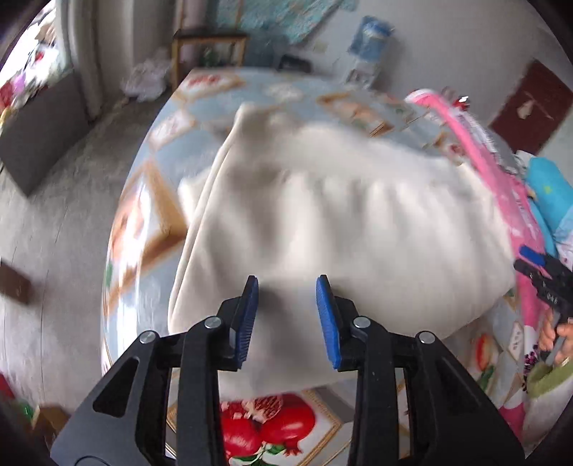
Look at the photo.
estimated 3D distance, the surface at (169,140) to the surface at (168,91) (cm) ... 129.7
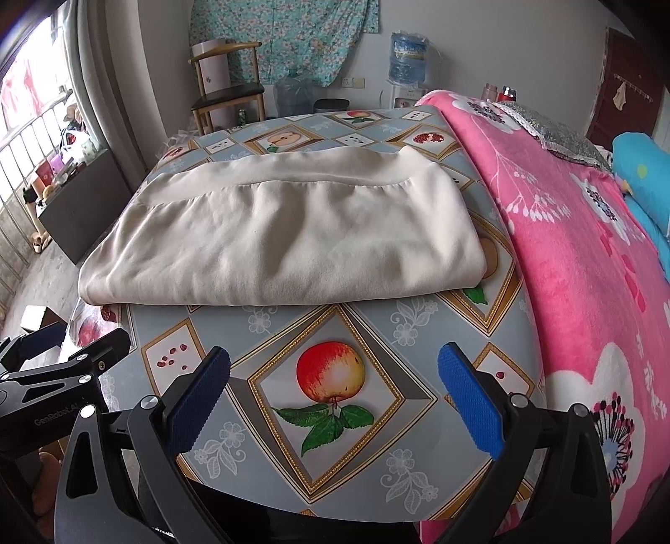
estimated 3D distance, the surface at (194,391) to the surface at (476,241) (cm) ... 26.6
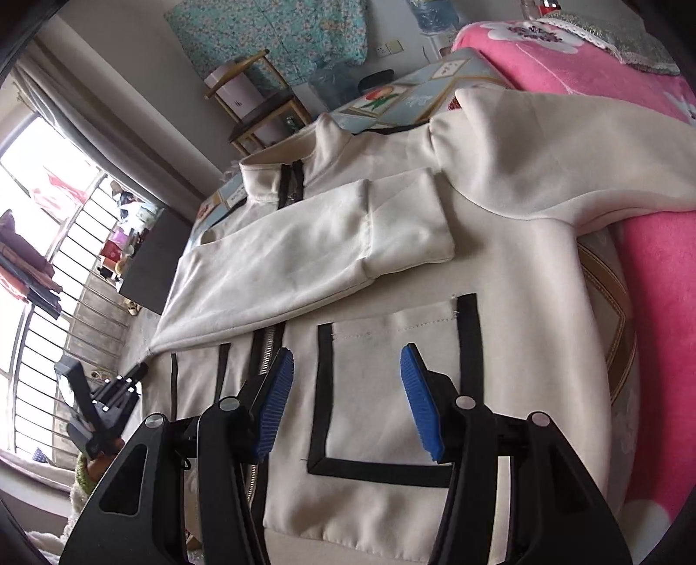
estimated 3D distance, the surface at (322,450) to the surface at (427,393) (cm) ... 12.6
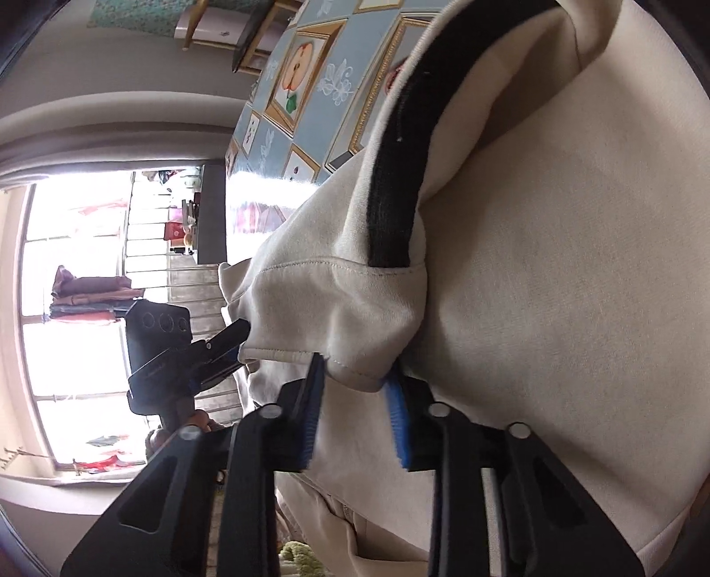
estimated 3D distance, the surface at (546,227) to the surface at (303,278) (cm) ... 11.3
